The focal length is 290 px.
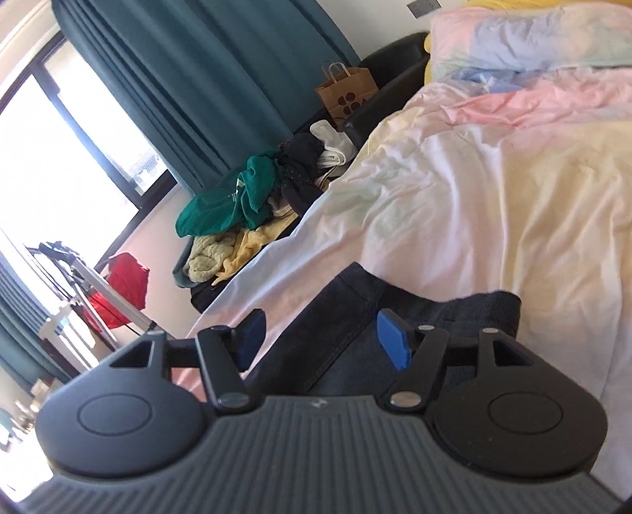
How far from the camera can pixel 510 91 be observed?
1.394 feet

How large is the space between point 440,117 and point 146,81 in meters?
1.435

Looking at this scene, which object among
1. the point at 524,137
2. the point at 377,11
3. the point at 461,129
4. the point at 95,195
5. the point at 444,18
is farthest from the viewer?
the point at 95,195

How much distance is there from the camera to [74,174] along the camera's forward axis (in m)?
1.287

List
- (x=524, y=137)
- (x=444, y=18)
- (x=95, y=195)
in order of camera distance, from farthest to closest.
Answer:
(x=95, y=195), (x=444, y=18), (x=524, y=137)

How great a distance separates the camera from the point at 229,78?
1.363m

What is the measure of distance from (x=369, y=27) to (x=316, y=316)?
174.0 centimetres

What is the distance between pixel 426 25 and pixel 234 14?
3.506 ft

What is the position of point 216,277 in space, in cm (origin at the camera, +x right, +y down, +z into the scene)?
(-46.2, 14.0, 122.9)

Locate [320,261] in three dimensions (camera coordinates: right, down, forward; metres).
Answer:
(-0.003, 0.022, 0.422)

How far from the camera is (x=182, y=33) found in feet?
3.878

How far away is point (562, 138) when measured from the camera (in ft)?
0.929

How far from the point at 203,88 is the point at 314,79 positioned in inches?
25.87

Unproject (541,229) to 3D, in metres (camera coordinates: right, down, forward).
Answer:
(0.223, -0.016, 0.240)

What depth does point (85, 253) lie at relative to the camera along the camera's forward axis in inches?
55.98

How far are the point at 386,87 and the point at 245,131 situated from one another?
803mm

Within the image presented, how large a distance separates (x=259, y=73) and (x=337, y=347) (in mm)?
1616

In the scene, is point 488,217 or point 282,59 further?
point 282,59

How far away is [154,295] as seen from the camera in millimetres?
1511

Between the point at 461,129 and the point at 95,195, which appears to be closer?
the point at 461,129

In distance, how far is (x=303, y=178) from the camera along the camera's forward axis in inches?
44.45

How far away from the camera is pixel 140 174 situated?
4.785 feet

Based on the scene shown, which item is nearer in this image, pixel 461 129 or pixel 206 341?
pixel 206 341
